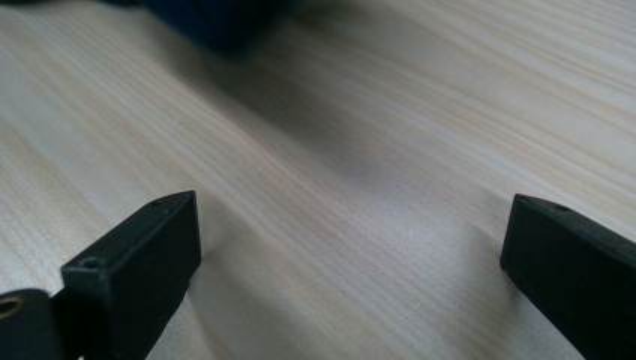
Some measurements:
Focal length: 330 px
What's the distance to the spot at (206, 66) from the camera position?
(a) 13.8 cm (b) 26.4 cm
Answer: a
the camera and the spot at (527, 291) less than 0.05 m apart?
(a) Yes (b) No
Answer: b
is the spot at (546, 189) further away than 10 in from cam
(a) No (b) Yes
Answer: a
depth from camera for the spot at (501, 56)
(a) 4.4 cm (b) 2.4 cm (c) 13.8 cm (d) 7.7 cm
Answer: c
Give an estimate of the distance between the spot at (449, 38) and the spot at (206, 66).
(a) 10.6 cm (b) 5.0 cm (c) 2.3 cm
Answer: a
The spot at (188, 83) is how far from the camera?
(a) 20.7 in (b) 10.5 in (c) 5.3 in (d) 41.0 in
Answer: c
